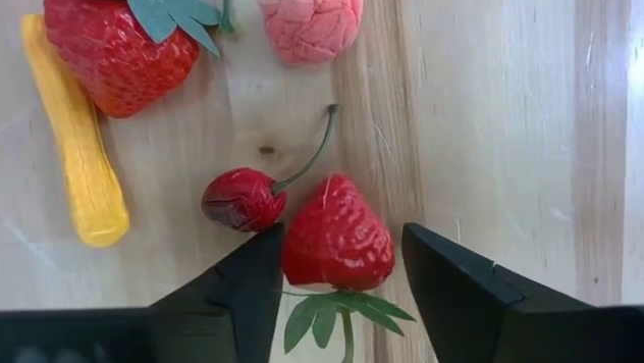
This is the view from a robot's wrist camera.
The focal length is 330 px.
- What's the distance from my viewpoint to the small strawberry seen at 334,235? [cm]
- 9.0 centimeters from the camera.
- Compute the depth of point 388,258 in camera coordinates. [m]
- Approximately 0.093 meters.
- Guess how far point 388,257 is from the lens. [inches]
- I'd estimate 3.7 inches.
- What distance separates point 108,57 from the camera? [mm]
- About 71 millimeters.
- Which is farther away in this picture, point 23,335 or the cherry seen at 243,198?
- The more distant is the cherry seen at 243,198.
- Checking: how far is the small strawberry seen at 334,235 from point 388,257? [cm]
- About 1.7 centimeters, straight-line.
